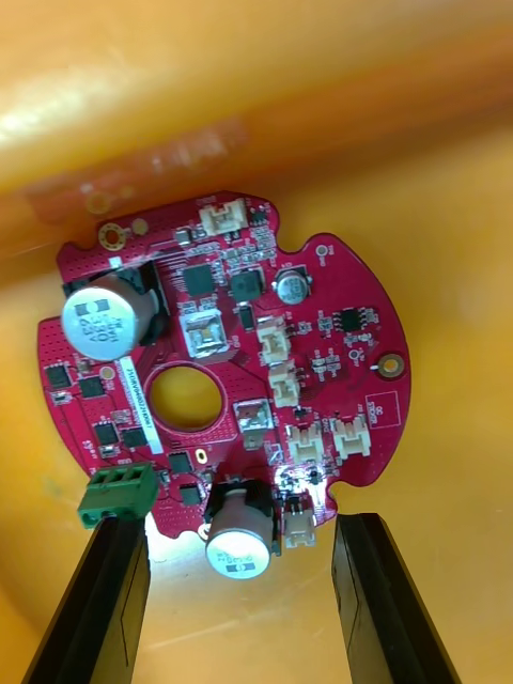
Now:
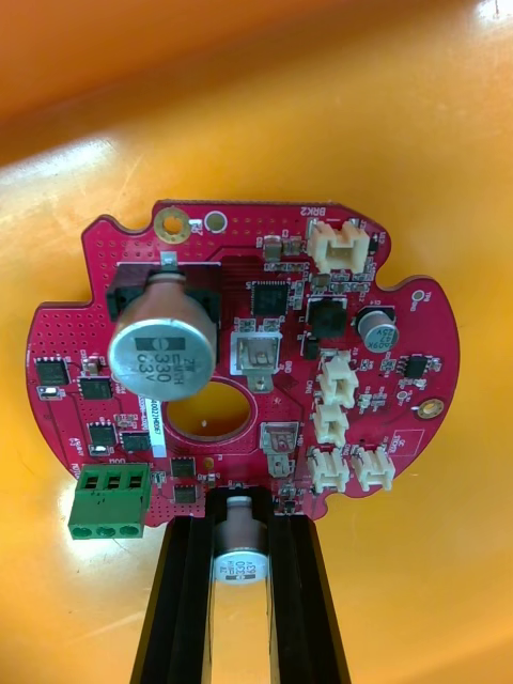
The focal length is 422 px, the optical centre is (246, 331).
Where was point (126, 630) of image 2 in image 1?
[217, 636]
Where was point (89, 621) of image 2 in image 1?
[186, 624]
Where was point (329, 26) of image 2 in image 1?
[453, 127]
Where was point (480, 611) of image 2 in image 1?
out of view
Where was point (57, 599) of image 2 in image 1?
[163, 598]
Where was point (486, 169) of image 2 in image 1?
out of view
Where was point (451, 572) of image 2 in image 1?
out of view
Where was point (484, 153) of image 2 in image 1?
out of view
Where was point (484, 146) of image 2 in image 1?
out of view
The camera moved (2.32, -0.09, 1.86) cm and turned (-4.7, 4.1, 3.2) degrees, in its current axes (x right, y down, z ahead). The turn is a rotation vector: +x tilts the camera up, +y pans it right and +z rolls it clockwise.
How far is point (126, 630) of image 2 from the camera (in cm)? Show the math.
Same point in image 1: (217, 636)
Lens distortion: small
Corrected for the turn = (217, 636) rotated by (4.7, -4.1, -3.2) degrees = (204, 590)
Parallax in x = 204 − 126 = 78 px
Pixels from centre = 204 − 246 = -42 px
Depth = (focal length × move right − pixels from centre × move ahead) ÷ parallax = (422 × 2.32 − (-42) × 1.86) ÷ 78 = (979.04 − (-78.12)) ÷ 78 = 1057.16 ÷ 78 = 13.6 cm
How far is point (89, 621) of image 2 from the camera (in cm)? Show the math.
Same point in image 1: (186, 624)
Lens distortion: small
Corrected for the turn = (186, 624) rotated by (4.7, -4.1, -3.2) degrees = (174, 582)
Parallax in x = 174 − 89 = 85 px
Pixels from centre = 174 − 246 = -72 px
Depth = (focal length × move right − pixels from centre × move ahead) ÷ parallax = (422 × 2.32 − (-72) × 1.86) ÷ 85 = (979.04 − (-133.92)) ÷ 85 = 1112.96 ÷ 85 = 13.1 cm
